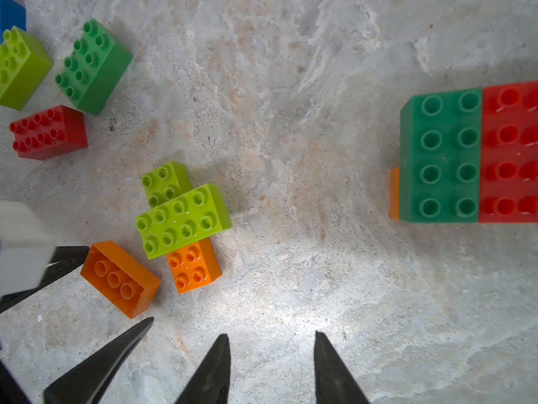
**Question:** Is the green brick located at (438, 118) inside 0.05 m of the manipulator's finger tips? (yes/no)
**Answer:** no

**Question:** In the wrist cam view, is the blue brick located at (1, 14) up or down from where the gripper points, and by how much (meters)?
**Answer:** 0.152 up

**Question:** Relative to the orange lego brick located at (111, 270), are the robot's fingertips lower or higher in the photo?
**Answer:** lower

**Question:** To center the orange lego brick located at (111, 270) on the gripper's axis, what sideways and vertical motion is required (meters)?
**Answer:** 0.135 to the left, 0.038 down

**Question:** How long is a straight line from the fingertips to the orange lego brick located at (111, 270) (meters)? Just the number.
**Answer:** 0.165

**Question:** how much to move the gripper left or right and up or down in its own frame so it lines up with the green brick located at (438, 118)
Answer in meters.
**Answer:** 0.086 to the right, 0.076 up

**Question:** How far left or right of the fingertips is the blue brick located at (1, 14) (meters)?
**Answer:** 0.267 to the left

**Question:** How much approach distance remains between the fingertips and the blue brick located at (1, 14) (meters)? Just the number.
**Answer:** 0.218

